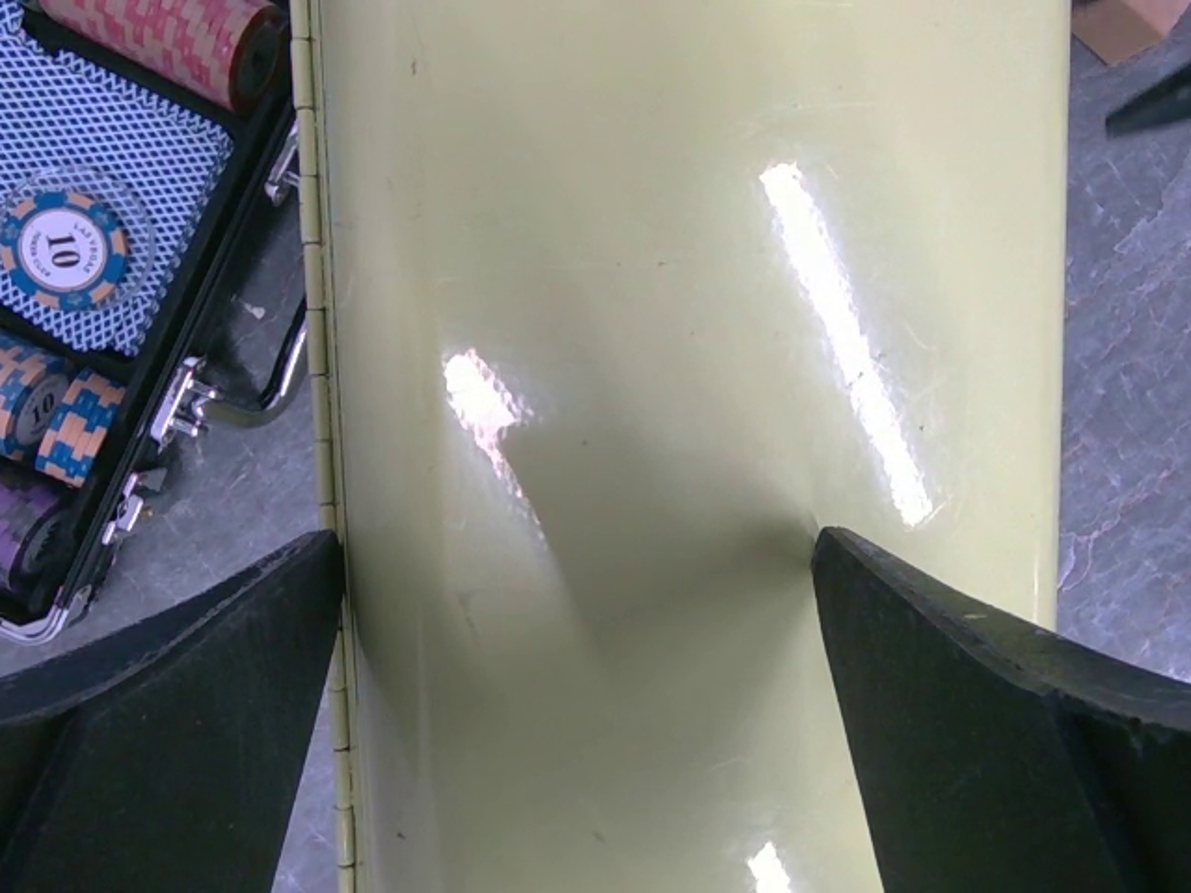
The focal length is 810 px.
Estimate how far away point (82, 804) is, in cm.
7.0
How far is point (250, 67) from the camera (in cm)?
26.5
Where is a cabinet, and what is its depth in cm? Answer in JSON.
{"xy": [682, 279], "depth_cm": 13.1}
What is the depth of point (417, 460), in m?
0.128
